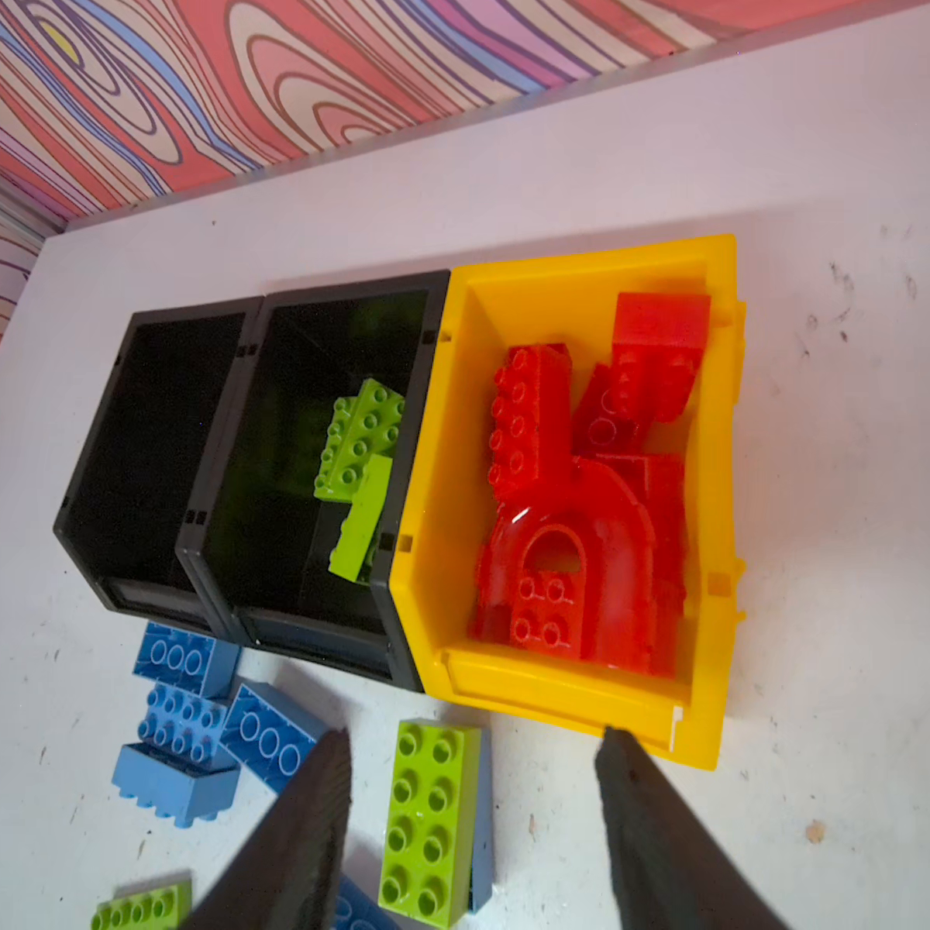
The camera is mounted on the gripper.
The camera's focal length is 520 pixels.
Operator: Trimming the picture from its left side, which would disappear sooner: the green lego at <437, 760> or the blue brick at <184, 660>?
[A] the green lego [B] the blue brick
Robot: [B] the blue brick
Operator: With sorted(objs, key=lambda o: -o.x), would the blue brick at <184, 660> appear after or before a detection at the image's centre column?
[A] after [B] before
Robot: [A] after
